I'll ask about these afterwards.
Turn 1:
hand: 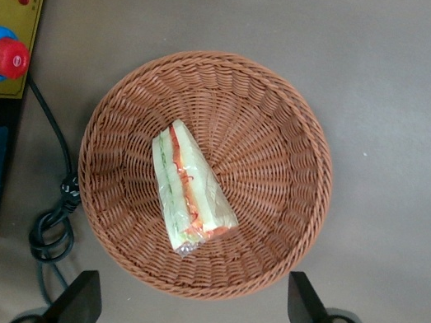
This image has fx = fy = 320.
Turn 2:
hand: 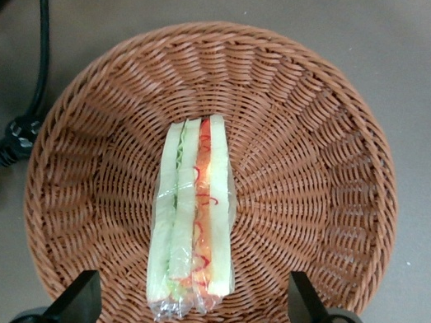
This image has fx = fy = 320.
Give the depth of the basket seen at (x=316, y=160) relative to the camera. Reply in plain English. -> It's about 0.290 m away.
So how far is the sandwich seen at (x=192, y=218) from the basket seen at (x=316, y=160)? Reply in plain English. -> ~0.142 m
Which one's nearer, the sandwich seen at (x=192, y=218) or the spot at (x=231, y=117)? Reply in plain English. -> The sandwich seen at (x=192, y=218) is nearer.
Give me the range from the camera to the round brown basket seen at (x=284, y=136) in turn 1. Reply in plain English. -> Approximately 0.387 m.
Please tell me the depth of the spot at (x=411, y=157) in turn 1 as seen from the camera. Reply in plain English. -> Roughly 0.389 m.
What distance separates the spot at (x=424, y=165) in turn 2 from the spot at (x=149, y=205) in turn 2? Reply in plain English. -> I get 0.262 m.
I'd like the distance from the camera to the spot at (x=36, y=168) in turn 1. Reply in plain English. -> 0.441 m from the camera.
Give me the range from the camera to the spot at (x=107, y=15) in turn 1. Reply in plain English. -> The camera is 0.400 m from the spot at (x=107, y=15) in turn 1.
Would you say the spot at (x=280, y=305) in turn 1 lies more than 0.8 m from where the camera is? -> No.
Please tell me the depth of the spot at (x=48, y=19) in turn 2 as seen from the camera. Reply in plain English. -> Close to 0.297 m.
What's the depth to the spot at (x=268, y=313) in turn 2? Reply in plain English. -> It's roughly 0.290 m from the lens.
